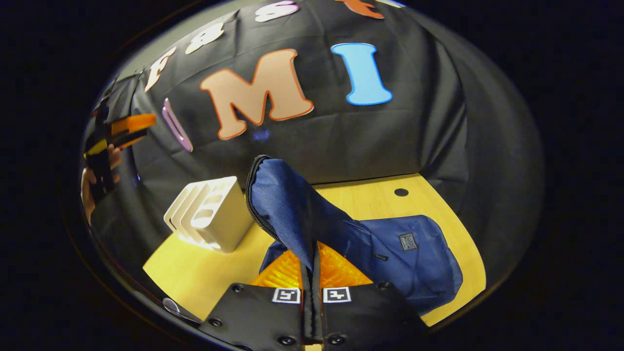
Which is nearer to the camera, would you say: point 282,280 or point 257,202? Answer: point 282,280
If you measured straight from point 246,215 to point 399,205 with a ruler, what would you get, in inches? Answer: ~20.5in
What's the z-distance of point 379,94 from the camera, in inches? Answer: ~16.1in
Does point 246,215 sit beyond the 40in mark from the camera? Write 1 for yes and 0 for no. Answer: 0
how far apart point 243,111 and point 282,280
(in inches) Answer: ~21.8in
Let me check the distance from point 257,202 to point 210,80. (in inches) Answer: ~23.7in
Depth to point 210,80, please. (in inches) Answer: ~14.5in
